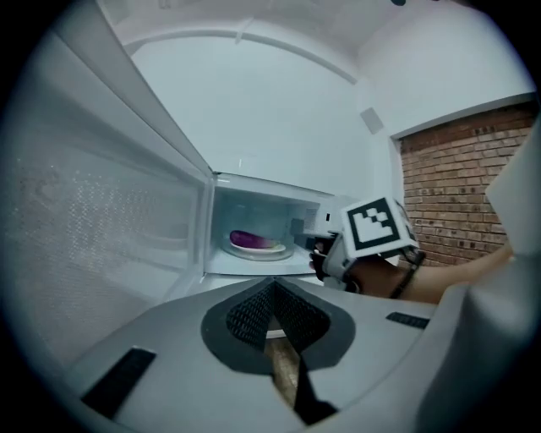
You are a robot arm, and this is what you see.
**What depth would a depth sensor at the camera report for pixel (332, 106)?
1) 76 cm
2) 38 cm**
1

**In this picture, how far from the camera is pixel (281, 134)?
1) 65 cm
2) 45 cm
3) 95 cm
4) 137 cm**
1

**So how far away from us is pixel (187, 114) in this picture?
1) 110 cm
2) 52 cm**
2

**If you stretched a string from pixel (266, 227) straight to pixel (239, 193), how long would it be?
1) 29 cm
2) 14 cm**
1

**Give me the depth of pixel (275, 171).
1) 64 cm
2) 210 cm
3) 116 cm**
1

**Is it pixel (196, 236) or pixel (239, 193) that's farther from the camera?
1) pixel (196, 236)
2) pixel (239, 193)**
2

